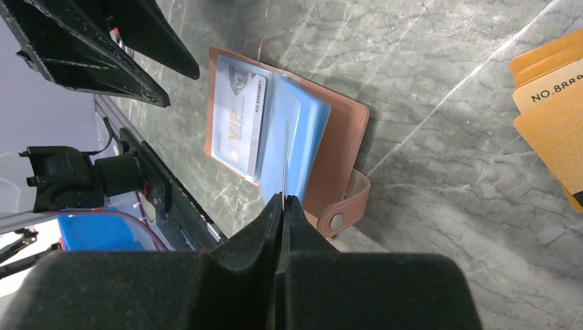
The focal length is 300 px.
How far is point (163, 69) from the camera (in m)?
0.38
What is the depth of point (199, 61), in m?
0.31
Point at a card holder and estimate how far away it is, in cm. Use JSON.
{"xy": [339, 185], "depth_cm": 19.2}
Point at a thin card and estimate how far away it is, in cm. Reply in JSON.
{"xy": [239, 85], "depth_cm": 23.9}
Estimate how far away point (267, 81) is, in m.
0.22
